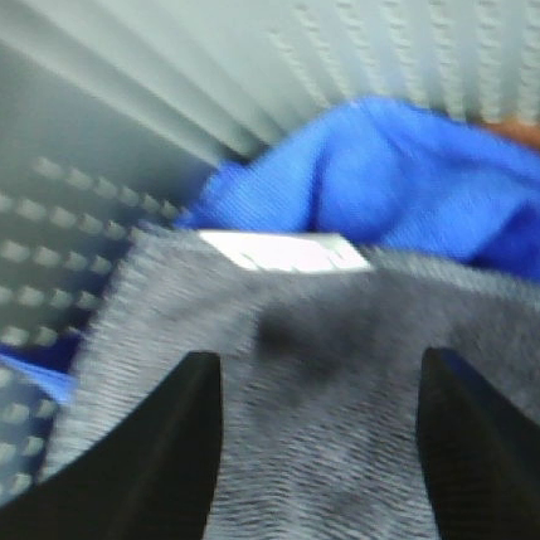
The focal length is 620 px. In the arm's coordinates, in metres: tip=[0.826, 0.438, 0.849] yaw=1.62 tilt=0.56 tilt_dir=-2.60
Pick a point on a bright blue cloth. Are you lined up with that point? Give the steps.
Bright blue cloth: at (444, 196)
Going straight down, the gripper lands at: (348, 380)
Offset right in the image ≈ 0.022 m
Offset up in the image ≈ 0.046 m
Image right, in the arm's axes = (cos(yaw), sin(yaw)) = (cos(1.62), sin(1.62)) = (-0.049, 0.999)
Image up, in the arm's axes = (-sin(yaw), cos(yaw)) = (-0.999, -0.049)
Move = offset right · image right + offset up · image up = 0.022 · (-0.049, 0.999) + 0.046 · (-0.999, -0.049) = (-0.047, 0.020) m
Goal = tip + move = (0.826, 0.438) + (-0.047, 0.020) = (0.779, 0.458) m
Distance to move = √((-0.047)² + 0.020²) = 0.051 m
Lined up (within 0.02 m)? 0.051 ≥ 0.02, so no
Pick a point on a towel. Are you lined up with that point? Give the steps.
Towel: at (332, 398)
Going straight down, the gripper lands at: (348, 380)
Offset right in the image ≈ -0.004 m
Offset up in the image ≈ -0.004 m
Image right, in the arm's axes = (cos(yaw), sin(yaw)) = (cos(1.62), sin(1.62)) = (-0.049, 0.999)
Image up, in the arm's axes = (-sin(yaw), cos(yaw)) = (-0.999, -0.049)
Move = offset right · image right + offset up · image up = -0.004 · (-0.049, 0.999) + (-0.004) · (-0.999, -0.049) = (0.004, -0.004) m
Goal = tip + move = (0.826, 0.438) + (0.004, -0.004) = (0.830, 0.434) m
Distance to move = √(0.004² + (-0.004)²) = 0.006 m
Lined up (within 0.02 m)? 0.006 < 0.02, so yes
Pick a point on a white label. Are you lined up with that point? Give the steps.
White label: at (283, 252)
Going straight down, the gripper lands at: (348, 380)
Offset right in the image ≈ -0.015 m
Offset up in the image ≈ 0.031 m
Image right, in the arm's axes = (cos(yaw), sin(yaw)) = (cos(1.62), sin(1.62)) = (-0.049, 0.999)
Image up, in the arm's axes = (-sin(yaw), cos(yaw)) = (-0.999, -0.049)
Move = offset right · image right + offset up · image up = -0.015 · (-0.049, 0.999) + 0.031 · (-0.999, -0.049) = (-0.030, -0.017) m
Goal = tip + move = (0.826, 0.438) + (-0.030, -0.017) = (0.796, 0.421) m
Distance to move = √((-0.030)² + (-0.017)²) = 0.034 m
Lined up (within 0.02 m)? 0.034 ≥ 0.02, so no
